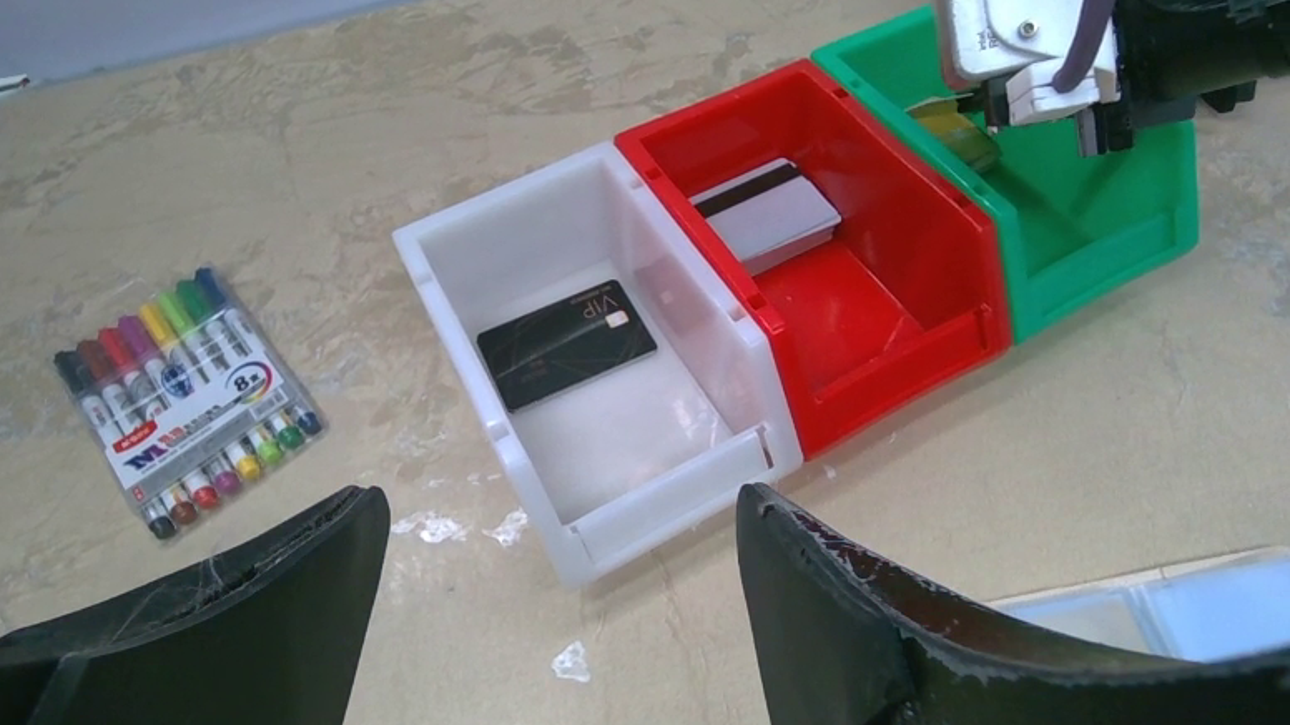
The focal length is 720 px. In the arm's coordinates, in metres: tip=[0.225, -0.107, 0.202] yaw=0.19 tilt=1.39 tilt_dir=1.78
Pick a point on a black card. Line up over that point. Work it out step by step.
Black card: at (577, 338)
Spot straight below the gripper: (619, 668)
Gap right in the picture ≈ -0.020 m
Gap up in the picture ≈ 0.168 m
Picture right, in the arm's axes = (cos(yaw), sin(yaw)) = (cos(0.19), sin(0.19)) = (0.982, 0.189)
Picture up, in the arm's axes = (-sin(yaw), cos(yaw)) = (-0.189, 0.982)
Move = gap right · picture right + gap up · picture up = -0.020 · (0.982, 0.189) + 0.168 · (-0.189, 0.982) = (-0.051, 0.161) m
Goal = tip + move = (0.225, -0.107) + (-0.051, 0.161) = (0.174, 0.054) m
Length of the move = √((-0.051)² + 0.161²) = 0.169 m
Lined up before moving (within 0.02 m)? 0.169 ≥ 0.02, so no
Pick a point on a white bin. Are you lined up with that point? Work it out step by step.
White bin: at (630, 454)
Spot straight below the gripper: (619, 668)
Gap right in the picture ≈ 0.008 m
Gap up in the picture ≈ 0.099 m
Picture right, in the arm's axes = (cos(yaw), sin(yaw)) = (cos(0.19), sin(0.19)) = (0.982, 0.189)
Picture up, in the arm's axes = (-sin(yaw), cos(yaw)) = (-0.189, 0.982)
Move = gap right · picture right + gap up · picture up = 0.008 · (0.982, 0.189) + 0.099 · (-0.189, 0.982) = (-0.011, 0.099) m
Goal = tip + move = (0.225, -0.107) + (-0.011, 0.099) = (0.214, -0.008) m
Length of the move = √((-0.011)² + 0.099²) = 0.100 m
Lined up (within 0.02 m)? 0.100 ≥ 0.02, so no
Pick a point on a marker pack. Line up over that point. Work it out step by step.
Marker pack: at (190, 398)
Spot straight below the gripper: (619, 668)
Gap right in the picture ≈ -0.227 m
Gap up in the picture ≈ 0.136 m
Picture right, in the arm's axes = (cos(yaw), sin(yaw)) = (cos(0.19), sin(0.19)) = (0.982, 0.189)
Picture up, in the arm's axes = (-sin(yaw), cos(yaw)) = (-0.189, 0.982)
Move = gap right · picture right + gap up · picture up = -0.227 · (0.982, 0.189) + 0.136 · (-0.189, 0.982) = (-0.249, 0.091) m
Goal = tip + move = (0.225, -0.107) + (-0.249, 0.091) = (-0.024, -0.016) m
Length of the move = √((-0.249)² + 0.091²) = 0.265 m
Lined up before moving (within 0.02 m)? 0.265 ≥ 0.02, so no
